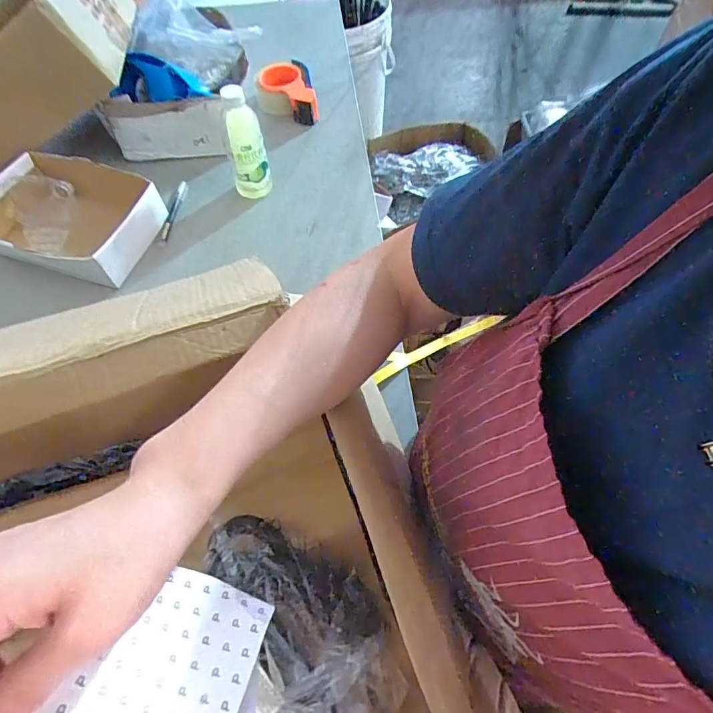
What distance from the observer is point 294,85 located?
83.4 centimetres

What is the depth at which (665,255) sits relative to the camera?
0.675 ft

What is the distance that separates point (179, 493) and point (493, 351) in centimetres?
19.7

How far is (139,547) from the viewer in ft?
0.694

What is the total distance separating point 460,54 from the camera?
2.287 meters

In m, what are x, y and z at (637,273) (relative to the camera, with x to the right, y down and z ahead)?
(0.132, -0.039, 0.215)

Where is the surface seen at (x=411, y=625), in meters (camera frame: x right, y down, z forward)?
(0.034, 0.164, 0.279)

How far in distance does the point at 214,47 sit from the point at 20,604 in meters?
0.914

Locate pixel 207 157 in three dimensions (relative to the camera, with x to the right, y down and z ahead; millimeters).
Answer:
(-270, -359, 823)

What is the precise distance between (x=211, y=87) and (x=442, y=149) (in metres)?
0.749

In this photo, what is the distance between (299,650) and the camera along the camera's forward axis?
14.24 inches

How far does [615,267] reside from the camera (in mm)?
224

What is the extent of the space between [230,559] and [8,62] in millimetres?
796

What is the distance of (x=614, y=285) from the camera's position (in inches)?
8.73

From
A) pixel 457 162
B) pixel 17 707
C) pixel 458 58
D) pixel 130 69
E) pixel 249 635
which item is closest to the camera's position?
pixel 17 707

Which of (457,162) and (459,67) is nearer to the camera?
(457,162)

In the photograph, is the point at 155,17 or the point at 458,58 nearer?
the point at 155,17

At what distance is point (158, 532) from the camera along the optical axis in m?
0.218

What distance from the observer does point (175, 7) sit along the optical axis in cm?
76.6

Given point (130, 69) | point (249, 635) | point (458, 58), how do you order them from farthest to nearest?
1. point (458, 58)
2. point (130, 69)
3. point (249, 635)

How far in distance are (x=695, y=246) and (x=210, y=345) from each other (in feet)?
1.146

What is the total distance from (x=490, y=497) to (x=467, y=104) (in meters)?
2.561

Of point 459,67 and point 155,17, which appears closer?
point 155,17
